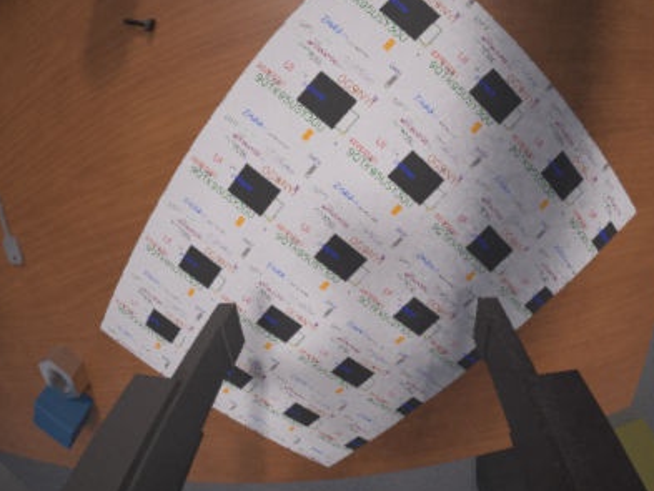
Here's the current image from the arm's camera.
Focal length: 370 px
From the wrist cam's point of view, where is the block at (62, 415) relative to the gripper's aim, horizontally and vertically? 0.246 m to the left and 0.116 m down.
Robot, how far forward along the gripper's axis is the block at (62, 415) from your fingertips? 0.009 m.
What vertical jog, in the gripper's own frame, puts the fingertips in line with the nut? 0.078 m down.
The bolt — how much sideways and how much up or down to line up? 0.102 m to the left and 0.135 m up.
